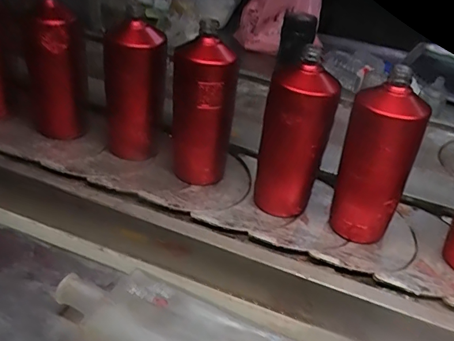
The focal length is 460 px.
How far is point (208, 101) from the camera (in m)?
0.627
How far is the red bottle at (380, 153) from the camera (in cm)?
56.5
